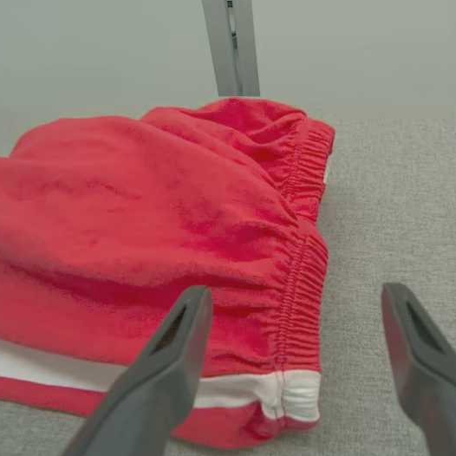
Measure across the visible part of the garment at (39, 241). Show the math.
Real size ≈ 14.3 cm
Endpoints: (30, 404), (46, 124)
Size in the image = sqrt((46 - 30)^2 + (404 - 124)^2) = 280 px
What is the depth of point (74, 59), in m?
0.770
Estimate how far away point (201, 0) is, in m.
0.673
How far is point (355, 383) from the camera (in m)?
0.185
